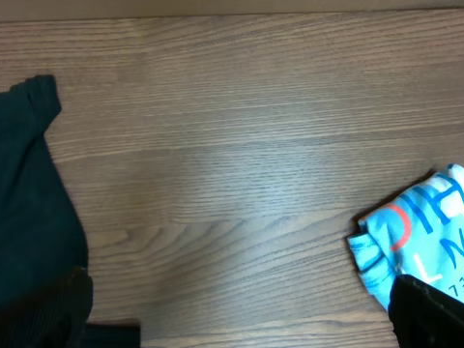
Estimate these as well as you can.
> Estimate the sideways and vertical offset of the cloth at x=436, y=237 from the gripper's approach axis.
Right 210 mm, down 137 mm.
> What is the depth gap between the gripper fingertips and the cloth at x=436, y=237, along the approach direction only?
203 mm.
